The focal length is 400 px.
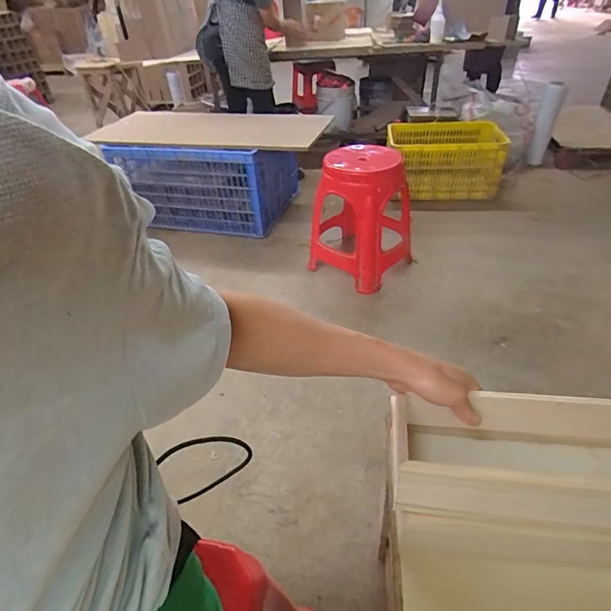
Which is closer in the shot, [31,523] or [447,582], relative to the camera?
[31,523]

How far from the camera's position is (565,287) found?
1.82m

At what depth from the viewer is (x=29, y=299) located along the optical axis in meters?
0.14

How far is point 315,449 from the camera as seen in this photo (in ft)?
3.68

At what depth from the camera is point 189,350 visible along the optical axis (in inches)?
10.55

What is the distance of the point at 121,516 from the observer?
9.53 inches

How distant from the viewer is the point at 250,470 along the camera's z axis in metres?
1.09

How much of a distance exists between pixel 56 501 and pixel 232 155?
6.395ft

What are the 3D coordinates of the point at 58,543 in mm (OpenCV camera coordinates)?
(-109, 105, 176)

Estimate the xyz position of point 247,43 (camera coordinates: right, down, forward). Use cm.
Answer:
(-33.2, -149.6, 227.0)

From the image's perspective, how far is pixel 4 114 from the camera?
0.13 meters

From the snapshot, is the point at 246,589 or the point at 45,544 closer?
the point at 45,544

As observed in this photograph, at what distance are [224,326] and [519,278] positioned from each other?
1.95 m

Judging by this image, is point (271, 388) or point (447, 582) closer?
point (447, 582)

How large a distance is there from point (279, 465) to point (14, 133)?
3.552 feet

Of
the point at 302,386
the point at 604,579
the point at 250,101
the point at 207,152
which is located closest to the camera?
the point at 604,579

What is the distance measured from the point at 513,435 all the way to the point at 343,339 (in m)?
0.26

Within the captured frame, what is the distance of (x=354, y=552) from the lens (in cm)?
90.4

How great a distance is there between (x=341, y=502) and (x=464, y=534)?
0.61 meters

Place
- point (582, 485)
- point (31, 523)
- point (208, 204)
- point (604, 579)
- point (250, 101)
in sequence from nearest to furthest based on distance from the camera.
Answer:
point (31, 523), point (582, 485), point (604, 579), point (208, 204), point (250, 101)

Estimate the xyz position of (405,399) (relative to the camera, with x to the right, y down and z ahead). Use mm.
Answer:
(115, 108, 456)

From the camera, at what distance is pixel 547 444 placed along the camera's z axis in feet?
1.60

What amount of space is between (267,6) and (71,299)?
2509mm
